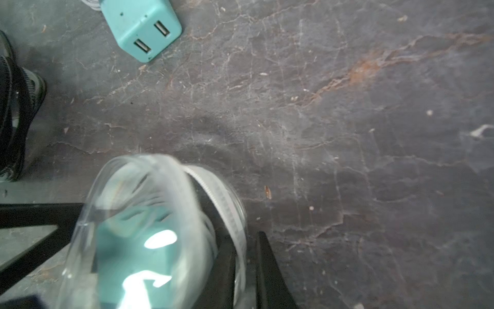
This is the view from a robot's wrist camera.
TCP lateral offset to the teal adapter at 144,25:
63 mm to the left
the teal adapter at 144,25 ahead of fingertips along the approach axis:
68 mm
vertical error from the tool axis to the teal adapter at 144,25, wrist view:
105 mm up
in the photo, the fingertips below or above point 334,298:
above
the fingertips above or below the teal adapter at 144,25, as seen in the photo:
below
